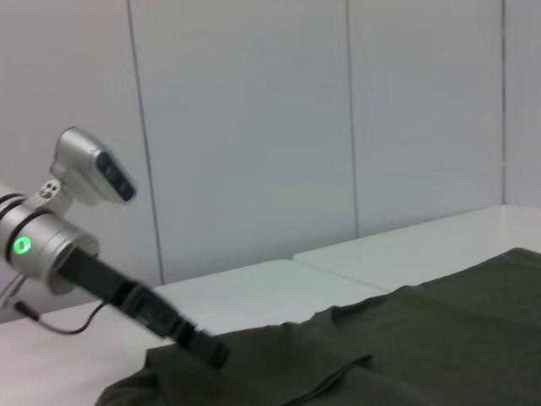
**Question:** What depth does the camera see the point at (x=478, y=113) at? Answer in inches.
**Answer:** I'd say 44.4 inches.

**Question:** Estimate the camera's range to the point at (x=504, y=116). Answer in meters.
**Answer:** About 1.153 meters from the camera.

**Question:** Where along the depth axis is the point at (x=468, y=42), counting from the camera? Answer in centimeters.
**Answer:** Somewhere near 108.8 centimeters.

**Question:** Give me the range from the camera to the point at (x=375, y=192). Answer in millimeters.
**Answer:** Close to 1032 millimeters.

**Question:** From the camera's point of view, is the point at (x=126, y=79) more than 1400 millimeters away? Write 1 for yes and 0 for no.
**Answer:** 0

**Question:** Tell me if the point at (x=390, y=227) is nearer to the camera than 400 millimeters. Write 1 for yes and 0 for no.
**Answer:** 0

